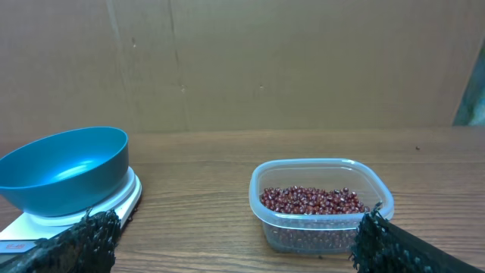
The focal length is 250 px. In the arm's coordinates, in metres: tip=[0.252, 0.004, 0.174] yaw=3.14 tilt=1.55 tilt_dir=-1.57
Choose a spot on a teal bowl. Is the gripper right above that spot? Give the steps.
Teal bowl: pixel (63, 171)
Spot straight below the gripper: below the image
Offset right in the image: about -0.298 m
Offset up in the image: about 0.264 m
Image right, in the arm's axes = (cos(yaw), sin(yaw)) = (cos(3.14), sin(3.14)) = (-1.000, 0.002)
Image up, in the arm's axes = (-sin(yaw), cos(yaw)) = (-0.002, -1.000)
Move = offset right * image right + offset up * image up = -0.298 * (-1.000, 0.002) + 0.264 * (-0.002, -1.000) = (0.297, -0.265) m
Goal = tip + move = (0.252, 0.004) + (0.297, -0.265) = (0.549, -0.261) m
Distance to move = sqrt(0.297^2 + (-0.265)^2) = 0.398 m
Lined up (within 0.02 m)? 0.398 >= 0.02, so no
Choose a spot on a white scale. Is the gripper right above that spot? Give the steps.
White scale: pixel (31, 227)
Spot straight below the gripper: below the image
Offset right in the image: about -0.286 m
Offset up in the image: about 0.168 m
Image right, in the arm's axes = (cos(yaw), sin(yaw)) = (cos(3.14), sin(3.14)) = (-1.000, 0.002)
Image up, in the arm's axes = (-sin(yaw), cos(yaw)) = (-0.002, -1.000)
Move = offset right * image right + offset up * image up = -0.286 * (-1.000, 0.002) + 0.168 * (-0.002, -1.000) = (0.286, -0.169) m
Goal = tip + move = (0.252, 0.004) + (0.286, -0.169) = (0.538, -0.165) m
Distance to move = sqrt(0.286^2 + (-0.169)^2) = 0.332 m
Lined up (within 0.02 m)? 0.332 >= 0.02, so no
